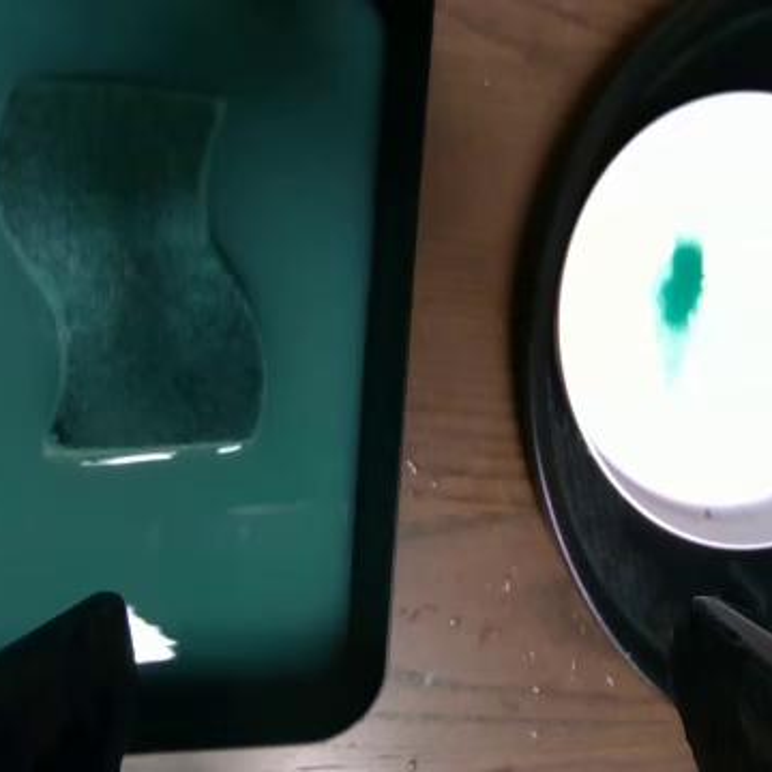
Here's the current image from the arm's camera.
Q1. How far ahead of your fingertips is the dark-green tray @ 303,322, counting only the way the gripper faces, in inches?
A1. 6.6

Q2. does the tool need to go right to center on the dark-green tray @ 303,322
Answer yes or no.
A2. No

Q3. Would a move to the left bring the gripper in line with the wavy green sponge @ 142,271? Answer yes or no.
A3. Yes

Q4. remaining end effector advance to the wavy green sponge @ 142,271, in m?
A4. 0.157

